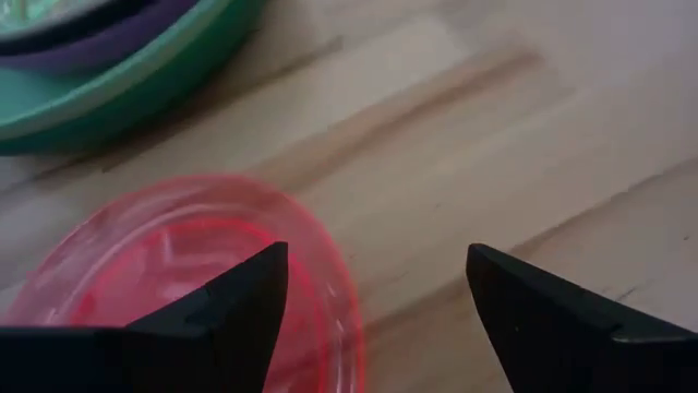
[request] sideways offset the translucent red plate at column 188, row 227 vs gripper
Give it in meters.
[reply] Just about 0.091 meters to the left.
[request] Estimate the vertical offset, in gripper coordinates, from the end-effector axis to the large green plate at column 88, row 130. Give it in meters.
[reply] Move 0.029 meters up.
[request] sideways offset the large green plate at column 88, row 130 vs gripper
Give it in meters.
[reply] Just about 0.139 meters to the left.
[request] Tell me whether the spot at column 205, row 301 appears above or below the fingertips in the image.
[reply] The spot at column 205, row 301 appears below the fingertips in the image.
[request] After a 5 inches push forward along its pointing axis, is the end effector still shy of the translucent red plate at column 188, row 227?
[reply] No
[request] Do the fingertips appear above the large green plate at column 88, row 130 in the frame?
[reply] No.
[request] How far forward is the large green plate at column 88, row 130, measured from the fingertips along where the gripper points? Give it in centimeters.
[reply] 7.5 centimeters more.
